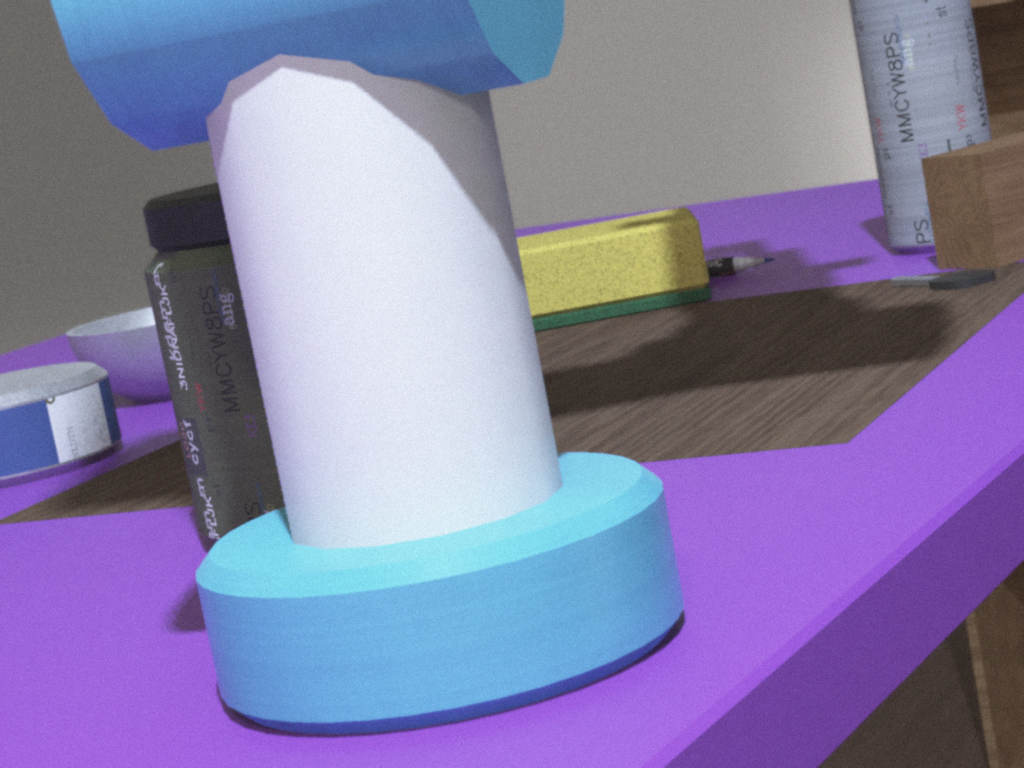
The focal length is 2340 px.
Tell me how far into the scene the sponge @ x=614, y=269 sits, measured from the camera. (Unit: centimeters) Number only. 103.8
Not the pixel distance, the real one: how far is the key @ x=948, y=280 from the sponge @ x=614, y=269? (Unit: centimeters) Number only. 16.3
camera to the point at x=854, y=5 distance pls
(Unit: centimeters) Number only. 105.5
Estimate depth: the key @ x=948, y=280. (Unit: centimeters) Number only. 93.9
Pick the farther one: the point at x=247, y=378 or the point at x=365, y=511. point at x=247, y=378
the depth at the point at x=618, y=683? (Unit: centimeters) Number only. 48.6
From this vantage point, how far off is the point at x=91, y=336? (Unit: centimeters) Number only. 103.2
